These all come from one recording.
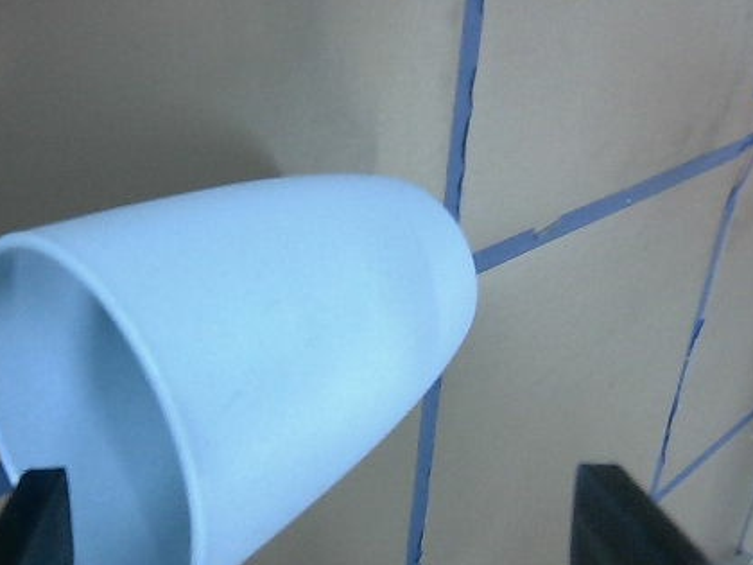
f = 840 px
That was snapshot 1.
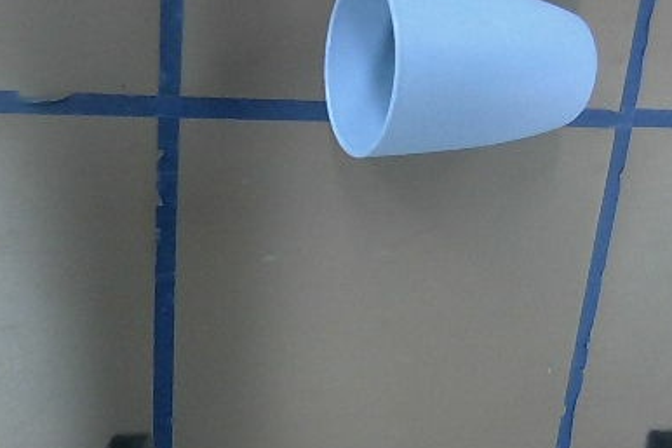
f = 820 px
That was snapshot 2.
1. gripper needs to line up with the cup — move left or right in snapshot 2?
Right
